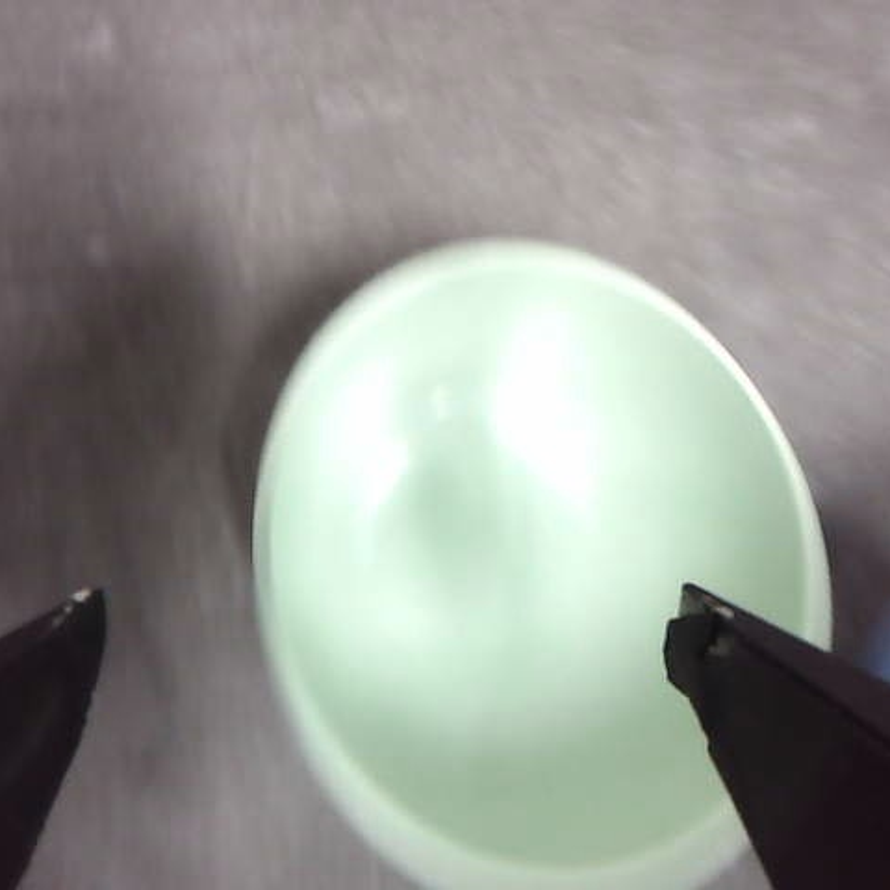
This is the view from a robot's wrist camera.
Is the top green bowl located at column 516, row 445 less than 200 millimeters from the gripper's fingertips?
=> yep
